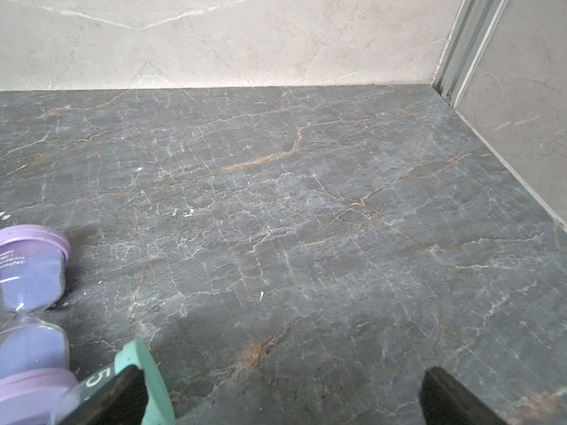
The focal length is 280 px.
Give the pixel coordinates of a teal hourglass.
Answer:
[150, 384]

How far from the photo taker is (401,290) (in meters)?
0.197

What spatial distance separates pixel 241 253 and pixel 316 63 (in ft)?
1.016

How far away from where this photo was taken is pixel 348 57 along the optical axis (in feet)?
1.329

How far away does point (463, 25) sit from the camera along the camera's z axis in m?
0.380

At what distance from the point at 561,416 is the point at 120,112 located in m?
0.444

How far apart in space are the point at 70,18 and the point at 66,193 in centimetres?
24.5

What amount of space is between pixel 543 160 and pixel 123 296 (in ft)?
1.374

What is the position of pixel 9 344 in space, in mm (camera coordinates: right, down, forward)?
(-133, 60, 141)

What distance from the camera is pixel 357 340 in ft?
0.570

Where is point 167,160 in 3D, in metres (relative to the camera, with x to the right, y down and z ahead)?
(-0.115, -0.048, 0.285)

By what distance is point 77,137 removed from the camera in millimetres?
308

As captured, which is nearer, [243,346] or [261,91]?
[243,346]

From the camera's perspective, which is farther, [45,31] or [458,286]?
[45,31]

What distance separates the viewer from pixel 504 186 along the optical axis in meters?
0.272

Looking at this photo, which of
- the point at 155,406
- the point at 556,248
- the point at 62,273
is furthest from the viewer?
the point at 556,248

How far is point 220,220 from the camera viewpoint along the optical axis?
23.4 centimetres

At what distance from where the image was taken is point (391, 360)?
166mm

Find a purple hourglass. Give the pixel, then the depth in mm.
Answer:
[22, 306], 180 mm
